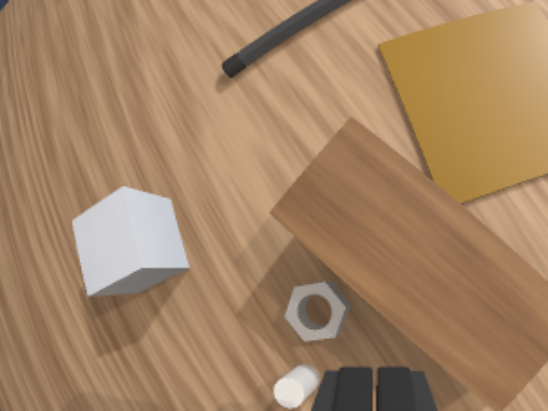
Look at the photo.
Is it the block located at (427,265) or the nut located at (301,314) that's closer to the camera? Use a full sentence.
In the depth comparison of the block located at (427,265) and the nut located at (301,314), the closer one is the block.
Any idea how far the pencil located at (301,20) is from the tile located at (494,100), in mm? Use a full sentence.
The vector from the pencil located at (301,20) to the tile located at (494,100) has a length of 113mm.
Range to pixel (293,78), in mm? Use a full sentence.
The depth of pixel (293,78) is 214mm.
